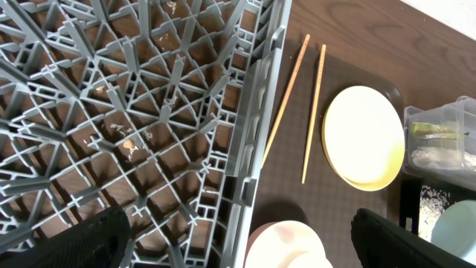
[request] To slide the grey rack near (42, 127) to the nearest side edge of the photo, which way should it move, left or right?
[reply] Left.
[request] Suppose a fan blew on the grey rack near (42, 127) from the side that faces away from the centre of the picture. Which way would it get pushed, right or left?
[reply] Right.
